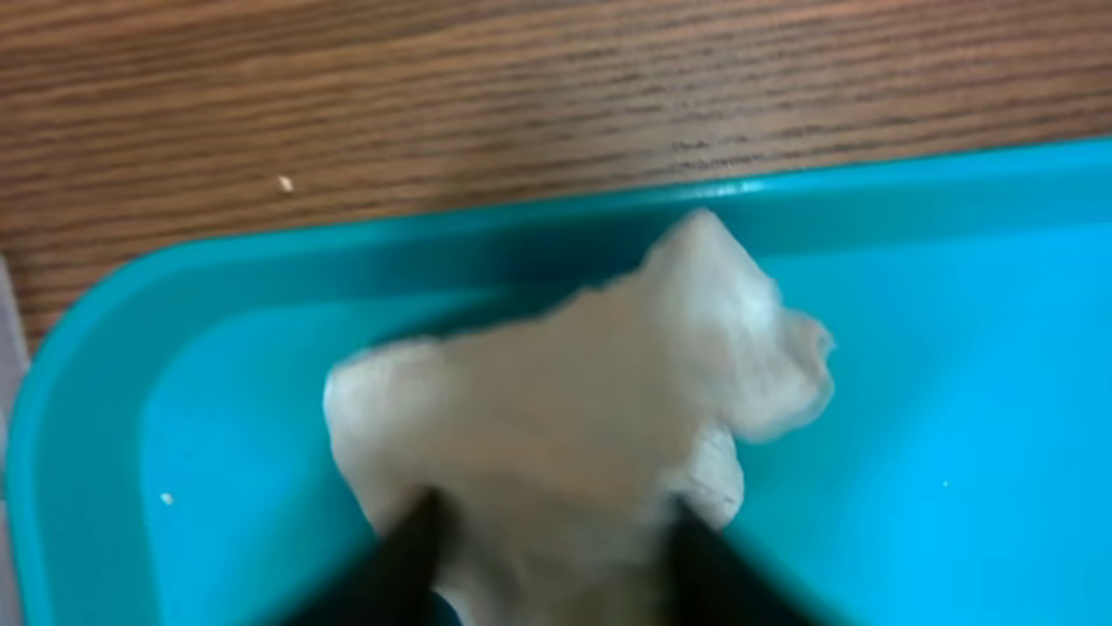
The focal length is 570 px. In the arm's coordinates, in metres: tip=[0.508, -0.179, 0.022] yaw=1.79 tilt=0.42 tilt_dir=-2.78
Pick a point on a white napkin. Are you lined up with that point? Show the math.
White napkin: at (562, 414)
Spot straight below the gripper: (552, 514)
Error right in the image ≈ 0.002 m
Error up in the image ≈ 0.018 m
Image right, in the arm's axes = (cos(yaw), sin(yaw)) = (cos(1.79), sin(1.79)) = (-0.217, 0.976)
Image up, in the arm's axes = (-sin(yaw), cos(yaw)) = (-0.976, -0.217)
Move = error right × image right + error up × image up = 0.002 × (-0.217, 0.976) + 0.018 × (-0.976, -0.217) = (-0.018, -0.002) m
Target = tip + move = (0.508, -0.179) + (-0.018, -0.002) = (0.490, -0.181) m
Length of the move = √((-0.018)² + (-0.002)²) = 0.018 m
Lined up (within 0.02 m)? 0.018 < 0.02, so yes
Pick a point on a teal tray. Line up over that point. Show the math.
Teal tray: at (928, 506)
Spot straight below the gripper: (552, 514)
Error right in the image ≈ 0.075 m
Error up in the image ≈ -0.004 m
Image right, in the arm's axes = (cos(yaw), sin(yaw)) = (cos(1.79), sin(1.79)) = (-0.217, 0.976)
Image up, in the arm's axes = (-sin(yaw), cos(yaw)) = (-0.976, -0.217)
Move = error right × image right + error up × image up = 0.075 × (-0.217, 0.976) + (-0.004) × (-0.976, -0.217) = (-0.012, 0.074) m
Target = tip + move = (0.508, -0.179) + (-0.012, 0.074) = (0.496, -0.105) m
Length of the move = √((-0.012)² + 0.074²) = 0.075 m
Already lined up (within 0.02 m)? 0.075 ≥ 0.02, so no
